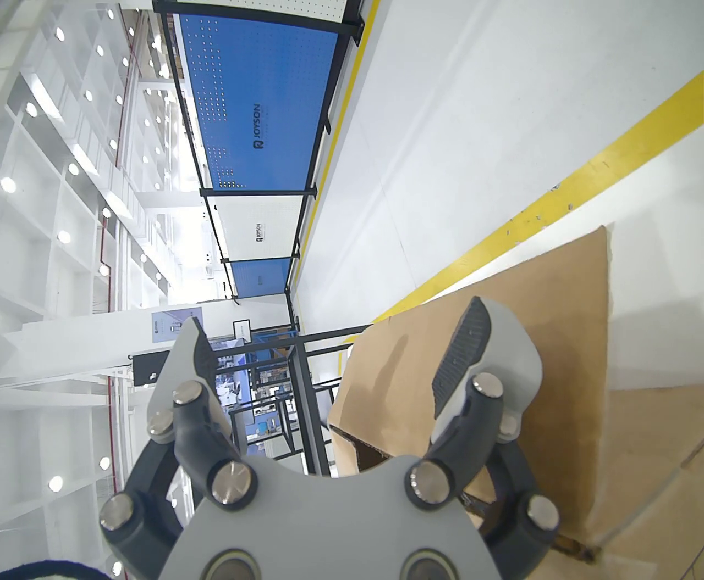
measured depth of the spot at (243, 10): 119.8cm.
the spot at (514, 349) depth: 7.8cm.
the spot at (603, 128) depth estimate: 56.3cm.
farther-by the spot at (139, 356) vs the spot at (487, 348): 311.0cm.
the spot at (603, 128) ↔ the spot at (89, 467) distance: 589.5cm.
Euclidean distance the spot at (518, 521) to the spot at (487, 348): 4.2cm.
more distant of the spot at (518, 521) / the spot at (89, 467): The spot at (89, 467).
